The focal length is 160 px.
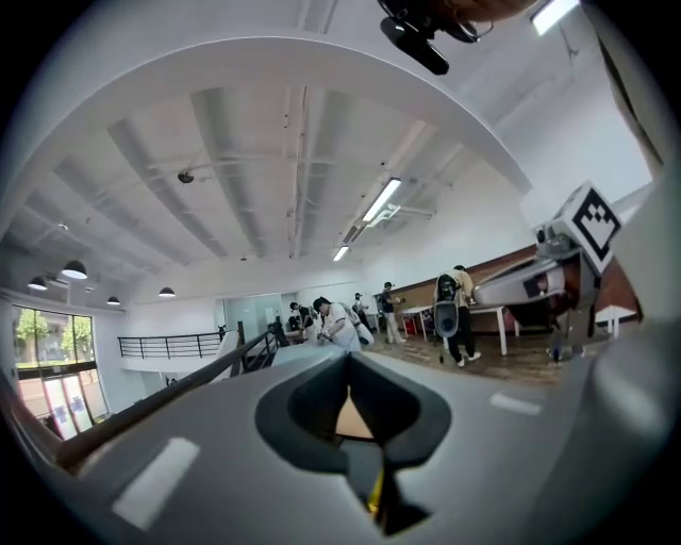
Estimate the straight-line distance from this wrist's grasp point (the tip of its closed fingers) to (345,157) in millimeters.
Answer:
2895

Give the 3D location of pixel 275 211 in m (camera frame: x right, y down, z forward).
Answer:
(-1.612, -1.409, 3.412)

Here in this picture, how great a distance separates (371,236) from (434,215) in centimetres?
209.0

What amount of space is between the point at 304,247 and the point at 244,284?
255.1cm

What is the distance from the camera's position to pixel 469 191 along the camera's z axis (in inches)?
95.22

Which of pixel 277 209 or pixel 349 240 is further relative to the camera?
pixel 349 240

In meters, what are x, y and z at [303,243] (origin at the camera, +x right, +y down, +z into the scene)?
(-1.334, -0.942, 5.086)

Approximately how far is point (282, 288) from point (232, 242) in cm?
226.3

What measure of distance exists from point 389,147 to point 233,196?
2999 mm

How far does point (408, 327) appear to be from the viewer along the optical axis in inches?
170.37

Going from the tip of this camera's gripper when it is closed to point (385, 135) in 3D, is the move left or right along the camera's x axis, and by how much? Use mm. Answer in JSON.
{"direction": "right", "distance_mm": 602}

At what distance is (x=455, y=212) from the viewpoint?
9.150 ft

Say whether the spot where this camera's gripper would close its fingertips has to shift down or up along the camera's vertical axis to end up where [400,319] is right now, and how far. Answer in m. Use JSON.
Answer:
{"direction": "down", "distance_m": 1.491}

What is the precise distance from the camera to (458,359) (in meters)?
1.921

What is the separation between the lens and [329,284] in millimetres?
5817

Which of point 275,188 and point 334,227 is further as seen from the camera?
point 334,227

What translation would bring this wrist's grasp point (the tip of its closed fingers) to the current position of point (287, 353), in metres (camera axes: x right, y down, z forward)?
(-0.759, 1.028, 1.808)

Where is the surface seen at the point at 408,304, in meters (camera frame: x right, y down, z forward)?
(1.855, 0.967, 4.482)

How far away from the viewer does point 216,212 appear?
2936 mm

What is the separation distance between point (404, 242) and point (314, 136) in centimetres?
344.7

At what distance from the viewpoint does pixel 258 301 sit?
19.464ft

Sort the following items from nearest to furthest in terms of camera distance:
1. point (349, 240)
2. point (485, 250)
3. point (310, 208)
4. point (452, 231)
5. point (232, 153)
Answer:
point (232, 153) → point (485, 250) → point (452, 231) → point (310, 208) → point (349, 240)

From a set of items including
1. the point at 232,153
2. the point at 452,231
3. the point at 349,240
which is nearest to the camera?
the point at 232,153

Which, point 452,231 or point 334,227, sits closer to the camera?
point 452,231

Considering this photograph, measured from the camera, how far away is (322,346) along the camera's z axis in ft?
6.783

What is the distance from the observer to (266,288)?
529.7 cm

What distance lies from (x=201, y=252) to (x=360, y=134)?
5.652 metres
